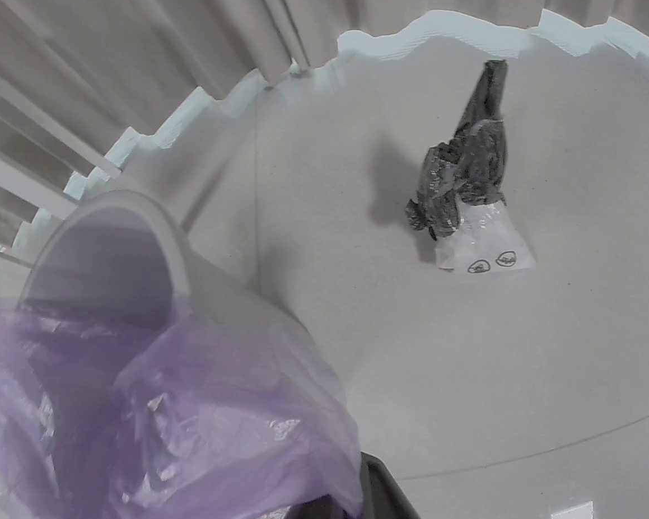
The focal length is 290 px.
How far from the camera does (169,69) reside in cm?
54.7

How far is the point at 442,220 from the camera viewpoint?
265 millimetres

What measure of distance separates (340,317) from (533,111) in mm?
436

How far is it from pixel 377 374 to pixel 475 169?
0.225 m

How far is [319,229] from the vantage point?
1.289ft

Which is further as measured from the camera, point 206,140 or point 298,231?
point 206,140

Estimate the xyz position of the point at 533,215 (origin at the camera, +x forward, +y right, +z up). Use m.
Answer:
(0.312, 0.257, 0.063)

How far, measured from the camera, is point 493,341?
0.273 metres

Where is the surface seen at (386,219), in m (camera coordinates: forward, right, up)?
(0.368, 0.079, 0.052)

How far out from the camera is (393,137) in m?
0.420

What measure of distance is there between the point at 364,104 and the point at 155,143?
494 mm

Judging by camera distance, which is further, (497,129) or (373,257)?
(373,257)

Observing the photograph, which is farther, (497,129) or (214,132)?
(214,132)

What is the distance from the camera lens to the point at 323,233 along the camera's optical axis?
15.32 inches

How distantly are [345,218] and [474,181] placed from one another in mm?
201

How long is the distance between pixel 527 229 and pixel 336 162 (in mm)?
279

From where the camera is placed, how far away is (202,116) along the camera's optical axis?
0.606 meters

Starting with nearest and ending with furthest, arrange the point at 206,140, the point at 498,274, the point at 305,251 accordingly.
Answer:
the point at 498,274 → the point at 305,251 → the point at 206,140

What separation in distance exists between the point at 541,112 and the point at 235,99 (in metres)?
0.580

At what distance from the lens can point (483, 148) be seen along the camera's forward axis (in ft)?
0.627

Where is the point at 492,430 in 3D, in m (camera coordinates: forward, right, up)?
(0.237, 0.174, -0.172)

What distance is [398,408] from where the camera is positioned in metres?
0.276

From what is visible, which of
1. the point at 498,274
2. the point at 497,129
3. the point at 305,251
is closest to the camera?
the point at 497,129
